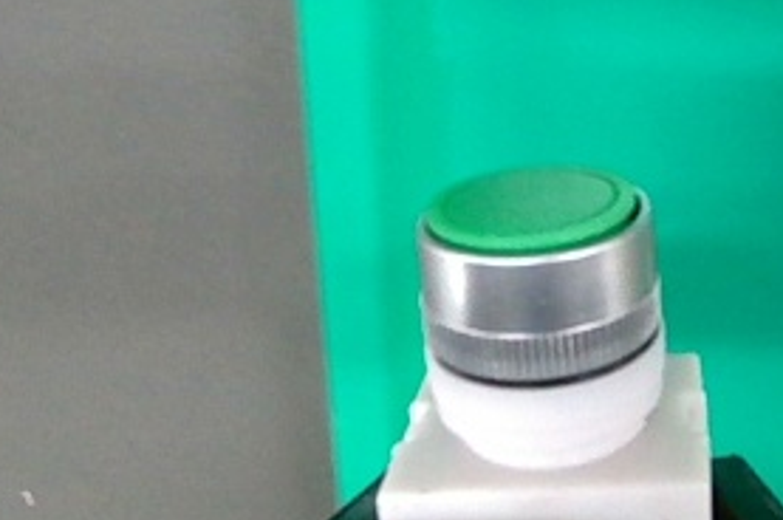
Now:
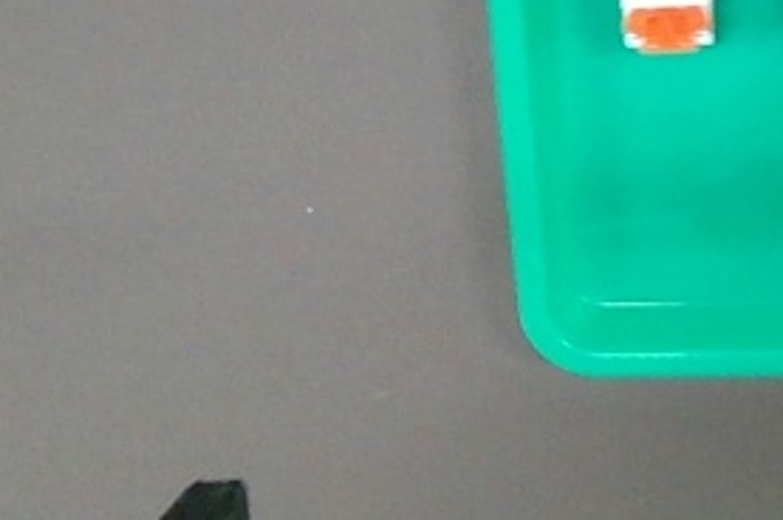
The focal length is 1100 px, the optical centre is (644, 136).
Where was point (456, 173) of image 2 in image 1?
[269, 471]
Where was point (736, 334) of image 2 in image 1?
out of view
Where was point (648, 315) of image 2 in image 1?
out of view
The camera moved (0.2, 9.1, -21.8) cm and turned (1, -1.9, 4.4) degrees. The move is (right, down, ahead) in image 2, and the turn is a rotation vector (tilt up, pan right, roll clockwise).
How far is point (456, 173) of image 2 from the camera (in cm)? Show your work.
In image 1: (269, 471)
Lens distortion: small
Corrected for the turn = (269, 471) rotated by (-1, 1.9, -4.4) degrees = (335, 515)
Parallax in y = 515 - 173 = 342 px
Pixels from centre = 515 - 136 = 379 px
Depth = (focal length · move down - pixels from centre · move ahead) / parallax = (1100 · 9.1 - 379 · (-21.8)) / 342 = (10010 - (-8262.2)) / 342 = 18272.2 / 342 = 53.4 cm
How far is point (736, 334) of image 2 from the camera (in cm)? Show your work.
In image 1: out of view, so can't triangulate
Depth by eye ≈ 53.7 cm
